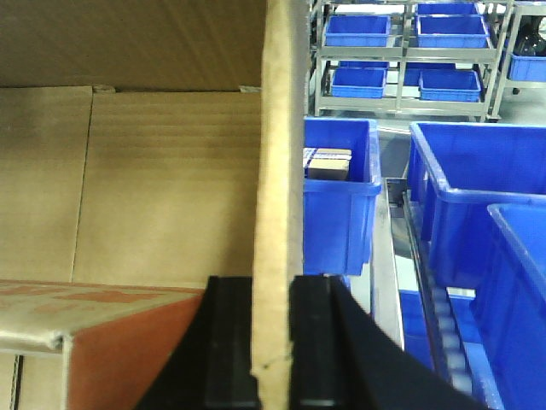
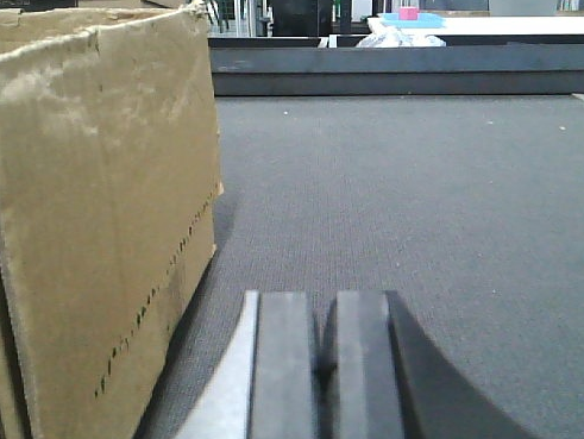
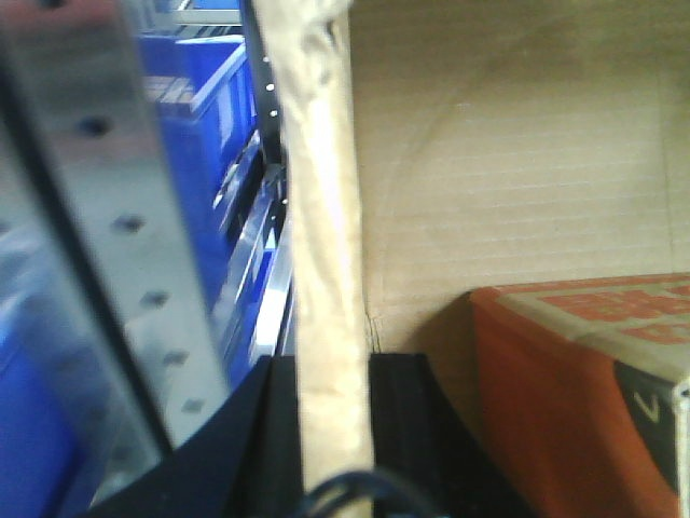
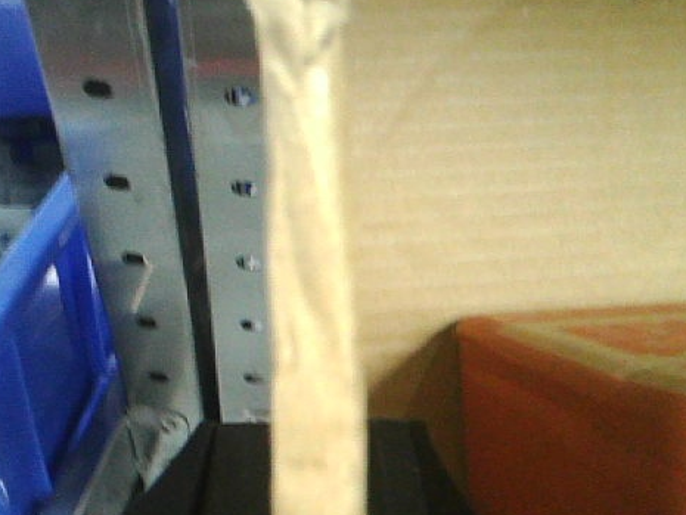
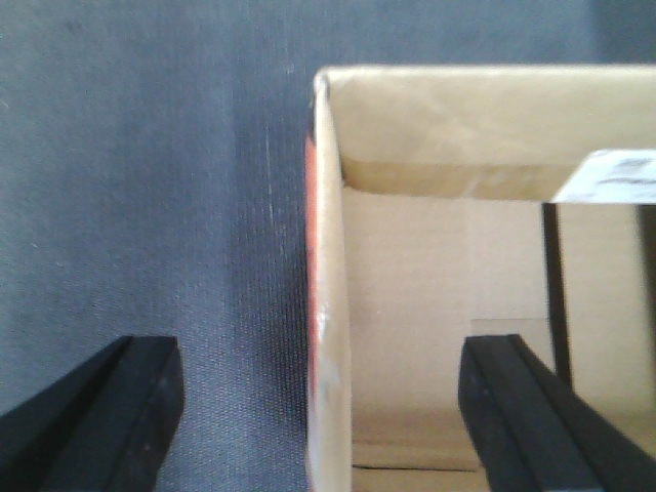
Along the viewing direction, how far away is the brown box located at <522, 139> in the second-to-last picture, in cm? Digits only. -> 25.1
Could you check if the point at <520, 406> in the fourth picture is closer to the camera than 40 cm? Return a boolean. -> True
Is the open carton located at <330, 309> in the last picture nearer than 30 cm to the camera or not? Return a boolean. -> True
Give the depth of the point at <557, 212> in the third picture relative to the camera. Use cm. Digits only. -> 24.6
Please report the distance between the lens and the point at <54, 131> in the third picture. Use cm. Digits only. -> 22.6
